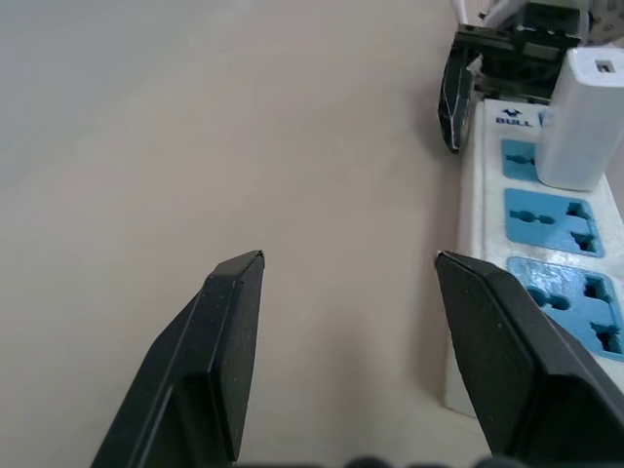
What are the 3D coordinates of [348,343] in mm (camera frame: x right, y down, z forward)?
(13, 41, 147)

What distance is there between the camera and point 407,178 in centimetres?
22.0

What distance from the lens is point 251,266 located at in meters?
0.09

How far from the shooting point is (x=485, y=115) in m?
0.21

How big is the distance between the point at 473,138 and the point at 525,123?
0.097ft

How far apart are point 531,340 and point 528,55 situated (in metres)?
0.24

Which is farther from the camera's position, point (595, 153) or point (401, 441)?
point (595, 153)

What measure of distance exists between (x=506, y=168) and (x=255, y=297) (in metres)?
0.14

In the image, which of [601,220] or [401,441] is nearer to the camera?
[401,441]

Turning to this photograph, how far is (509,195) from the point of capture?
0.17m

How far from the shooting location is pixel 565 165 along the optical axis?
16.2 cm

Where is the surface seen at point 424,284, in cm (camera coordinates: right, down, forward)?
(4.8, 2.0, 16.8)

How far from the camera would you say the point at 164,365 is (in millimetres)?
62

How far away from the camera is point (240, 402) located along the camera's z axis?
0.07 m

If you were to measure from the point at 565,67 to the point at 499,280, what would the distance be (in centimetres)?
12.8

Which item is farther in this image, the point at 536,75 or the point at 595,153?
the point at 536,75

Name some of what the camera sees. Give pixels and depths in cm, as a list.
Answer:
- charger [586, 117]: 14.6 cm
- strip [495, 219]: 15.9 cm

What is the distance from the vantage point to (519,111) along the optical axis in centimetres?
21.1
